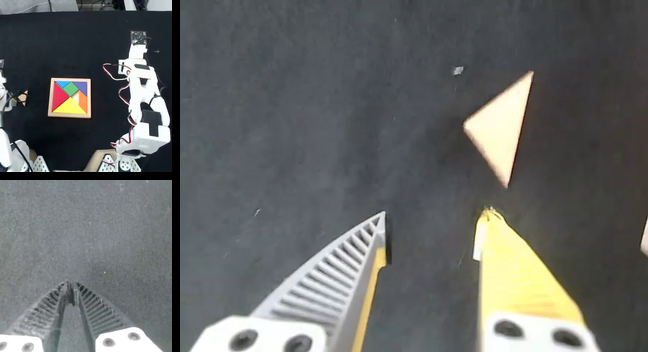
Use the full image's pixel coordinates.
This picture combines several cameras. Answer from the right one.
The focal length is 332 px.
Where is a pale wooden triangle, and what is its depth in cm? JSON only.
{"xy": [502, 127], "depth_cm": 14.8}
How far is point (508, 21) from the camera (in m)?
0.139
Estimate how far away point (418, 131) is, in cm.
15.2
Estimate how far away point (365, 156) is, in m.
0.156
